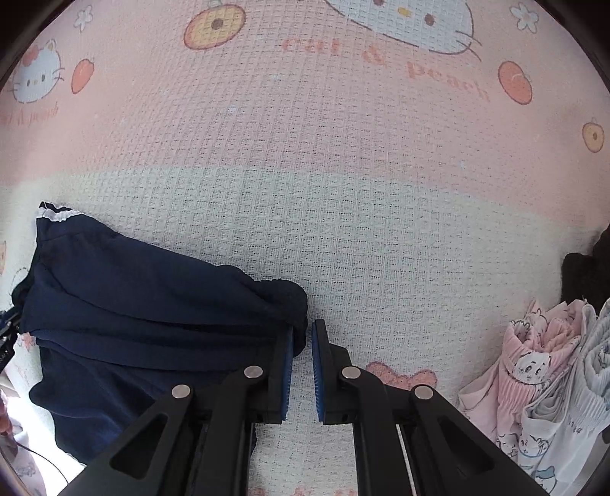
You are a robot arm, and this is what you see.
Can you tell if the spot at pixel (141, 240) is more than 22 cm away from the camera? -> nope
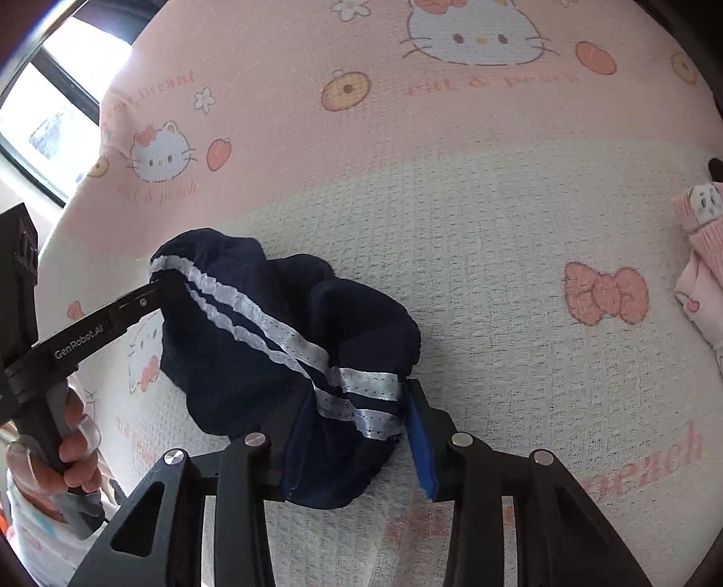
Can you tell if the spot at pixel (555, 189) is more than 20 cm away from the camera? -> nope
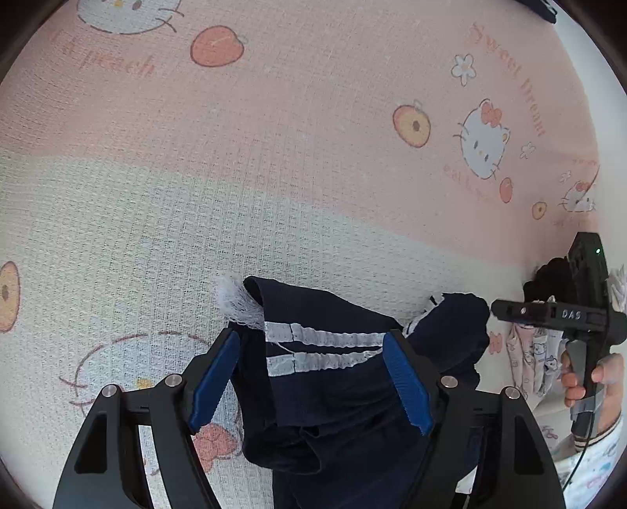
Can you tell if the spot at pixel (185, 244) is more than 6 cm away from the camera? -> yep
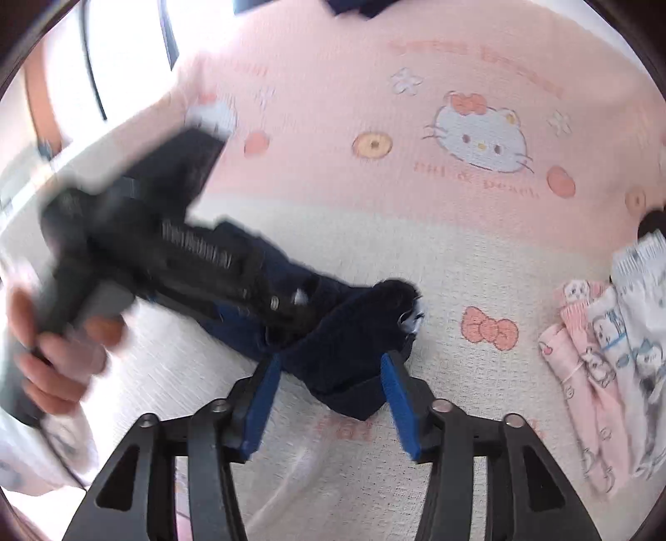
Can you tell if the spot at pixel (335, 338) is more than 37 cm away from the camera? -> nope
